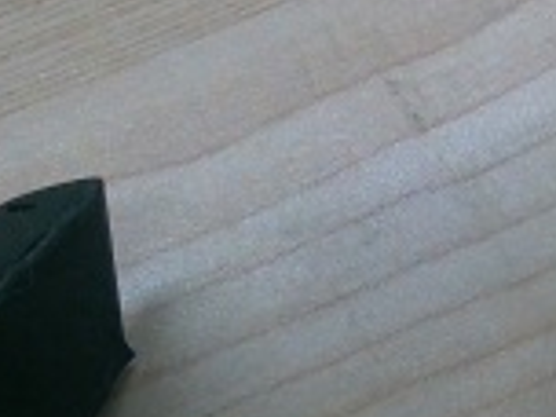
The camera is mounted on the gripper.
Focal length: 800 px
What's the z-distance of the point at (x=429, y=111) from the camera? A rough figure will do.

12 cm.

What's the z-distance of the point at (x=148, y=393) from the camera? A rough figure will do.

11 cm.

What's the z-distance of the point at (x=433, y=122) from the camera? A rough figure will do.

12 cm.

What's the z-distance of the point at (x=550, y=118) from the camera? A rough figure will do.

12 cm.

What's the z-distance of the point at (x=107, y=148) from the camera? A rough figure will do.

13 cm.

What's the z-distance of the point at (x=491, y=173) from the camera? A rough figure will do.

12 cm.

